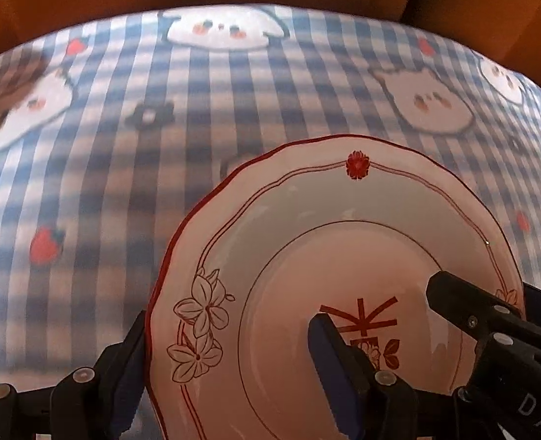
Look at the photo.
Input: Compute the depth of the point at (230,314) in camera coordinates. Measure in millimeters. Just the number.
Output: 111
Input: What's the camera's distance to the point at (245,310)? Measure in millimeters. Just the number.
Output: 115
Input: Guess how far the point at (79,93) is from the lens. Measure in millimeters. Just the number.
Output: 173
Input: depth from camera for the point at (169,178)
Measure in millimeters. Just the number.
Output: 153
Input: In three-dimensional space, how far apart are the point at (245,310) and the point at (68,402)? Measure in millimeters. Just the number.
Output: 75
